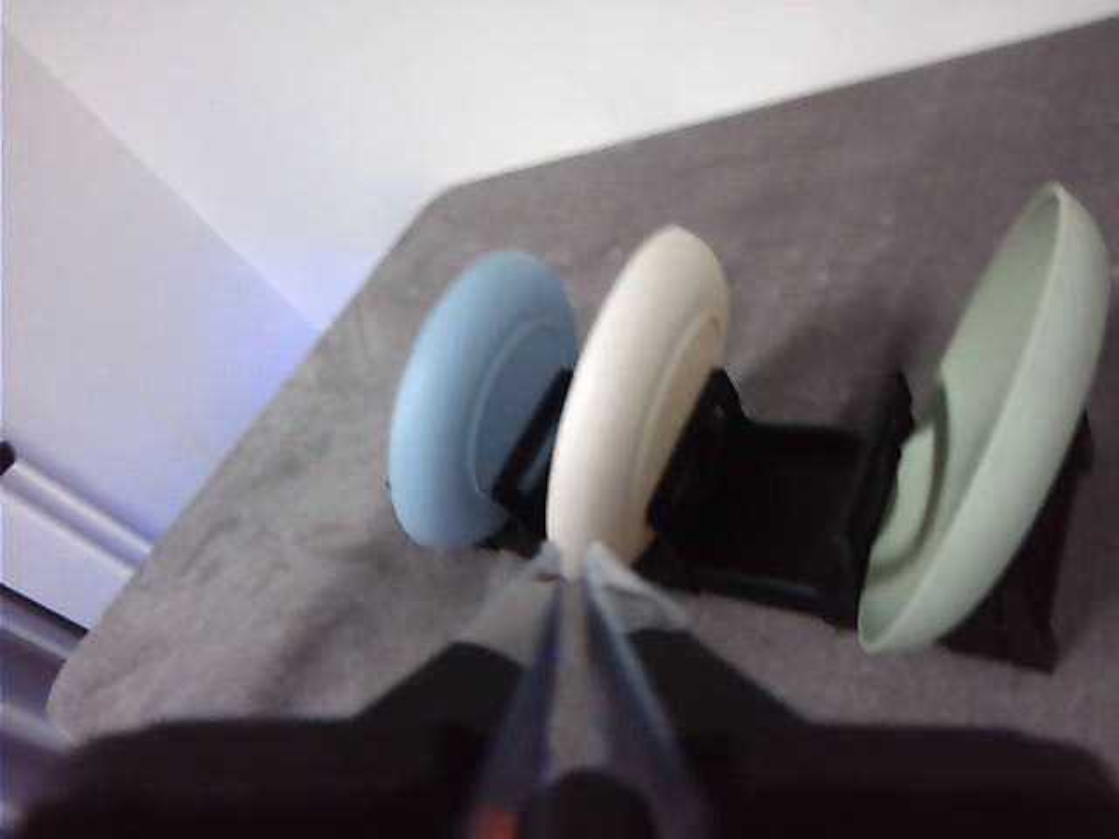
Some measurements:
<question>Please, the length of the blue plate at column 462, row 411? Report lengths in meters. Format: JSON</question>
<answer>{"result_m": 0.187}</answer>
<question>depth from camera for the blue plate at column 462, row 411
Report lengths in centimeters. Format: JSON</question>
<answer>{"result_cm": 44.7}</answer>
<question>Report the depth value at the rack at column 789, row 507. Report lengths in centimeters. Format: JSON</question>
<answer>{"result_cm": 45.9}</answer>
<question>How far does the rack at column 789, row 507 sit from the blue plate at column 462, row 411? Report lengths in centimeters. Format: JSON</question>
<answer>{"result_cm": 19.7}</answer>
